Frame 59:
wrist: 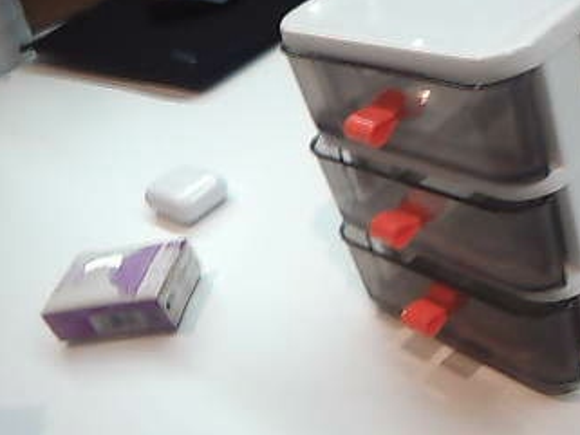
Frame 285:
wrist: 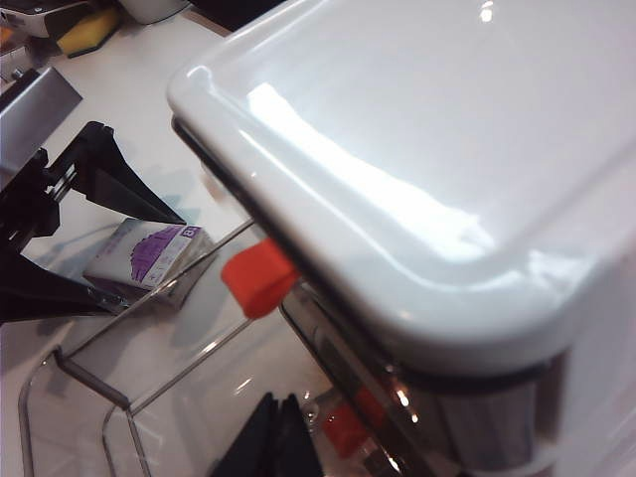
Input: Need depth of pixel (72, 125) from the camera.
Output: 572mm
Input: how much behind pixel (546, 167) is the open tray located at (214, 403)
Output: 174mm
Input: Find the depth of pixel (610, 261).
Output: 56mm
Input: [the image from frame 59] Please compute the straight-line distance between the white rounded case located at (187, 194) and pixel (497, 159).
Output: 302mm
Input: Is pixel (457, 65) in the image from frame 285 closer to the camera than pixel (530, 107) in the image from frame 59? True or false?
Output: true
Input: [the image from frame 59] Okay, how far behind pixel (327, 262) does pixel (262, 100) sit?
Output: 216mm
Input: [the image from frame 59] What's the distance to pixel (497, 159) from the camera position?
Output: 283mm
